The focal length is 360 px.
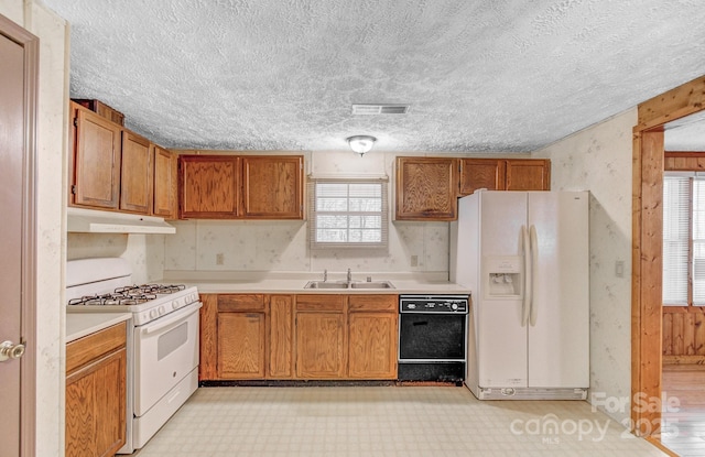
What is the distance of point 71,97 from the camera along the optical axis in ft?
7.87

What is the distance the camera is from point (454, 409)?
2.87 metres

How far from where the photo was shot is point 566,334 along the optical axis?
9.78 feet

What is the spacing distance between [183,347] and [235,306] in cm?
53

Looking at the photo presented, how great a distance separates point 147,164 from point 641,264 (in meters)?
3.82

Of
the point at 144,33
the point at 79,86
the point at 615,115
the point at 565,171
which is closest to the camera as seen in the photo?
the point at 144,33

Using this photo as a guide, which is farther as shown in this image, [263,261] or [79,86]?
[263,261]

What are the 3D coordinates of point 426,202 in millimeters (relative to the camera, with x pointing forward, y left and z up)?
(3654, -762, 271)

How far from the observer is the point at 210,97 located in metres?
2.38

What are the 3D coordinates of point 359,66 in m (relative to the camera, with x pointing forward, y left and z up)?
(1.92, -0.04, 0.87)

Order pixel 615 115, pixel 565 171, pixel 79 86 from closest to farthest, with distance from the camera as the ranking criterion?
pixel 79 86 → pixel 615 115 → pixel 565 171

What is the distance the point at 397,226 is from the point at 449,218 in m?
0.60

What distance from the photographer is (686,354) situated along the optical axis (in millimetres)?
3893

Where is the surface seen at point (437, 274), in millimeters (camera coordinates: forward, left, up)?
(3947, -945, -512)

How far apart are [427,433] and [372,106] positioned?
233cm

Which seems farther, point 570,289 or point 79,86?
point 570,289

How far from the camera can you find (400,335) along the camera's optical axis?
3.28 m

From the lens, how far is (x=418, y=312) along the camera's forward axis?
327 cm

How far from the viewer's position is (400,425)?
2.63m

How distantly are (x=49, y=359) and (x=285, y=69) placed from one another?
1.78 metres

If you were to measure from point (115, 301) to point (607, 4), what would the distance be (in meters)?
3.12

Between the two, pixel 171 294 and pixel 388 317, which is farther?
pixel 388 317

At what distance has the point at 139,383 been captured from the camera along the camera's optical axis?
7.49 feet
